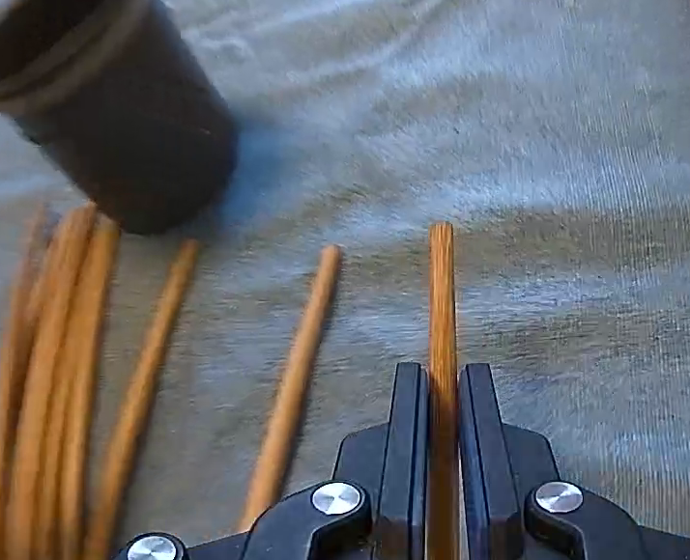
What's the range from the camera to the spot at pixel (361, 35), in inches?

10.6 inches from the camera.

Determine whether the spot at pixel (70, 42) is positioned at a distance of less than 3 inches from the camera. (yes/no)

No

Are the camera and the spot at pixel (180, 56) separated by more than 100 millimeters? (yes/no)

Yes

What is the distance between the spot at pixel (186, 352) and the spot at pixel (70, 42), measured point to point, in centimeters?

The distance is about 11.7 centimeters.

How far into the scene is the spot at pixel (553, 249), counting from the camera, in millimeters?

188 millimeters.

